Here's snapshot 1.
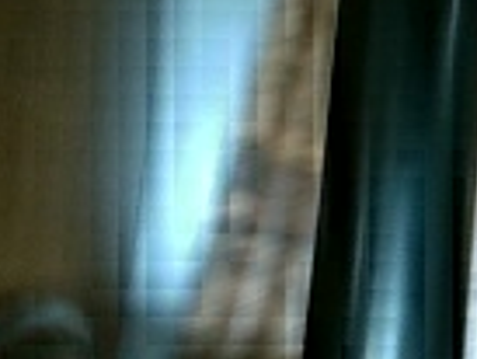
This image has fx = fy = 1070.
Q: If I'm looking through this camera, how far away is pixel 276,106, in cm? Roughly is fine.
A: 22 cm
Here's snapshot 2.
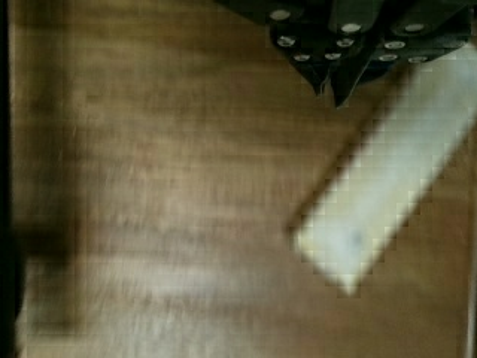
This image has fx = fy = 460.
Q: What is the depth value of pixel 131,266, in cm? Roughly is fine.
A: 23 cm
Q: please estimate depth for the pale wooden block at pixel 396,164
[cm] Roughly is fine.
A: 20 cm
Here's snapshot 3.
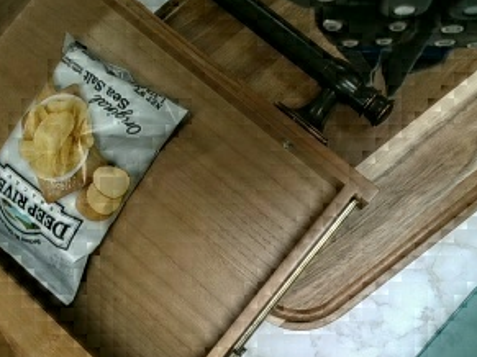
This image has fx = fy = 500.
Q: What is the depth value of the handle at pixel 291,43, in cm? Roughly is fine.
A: 38 cm
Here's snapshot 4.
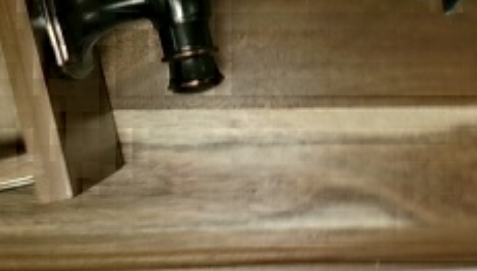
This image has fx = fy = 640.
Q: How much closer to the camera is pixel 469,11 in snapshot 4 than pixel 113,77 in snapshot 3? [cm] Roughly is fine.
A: 7 cm
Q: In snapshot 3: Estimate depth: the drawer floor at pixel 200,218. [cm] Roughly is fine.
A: 43 cm
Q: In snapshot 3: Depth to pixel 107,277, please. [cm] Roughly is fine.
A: 44 cm
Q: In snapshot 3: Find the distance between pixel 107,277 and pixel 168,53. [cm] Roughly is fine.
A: 19 cm
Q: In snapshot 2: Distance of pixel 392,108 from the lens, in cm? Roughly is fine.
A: 21 cm
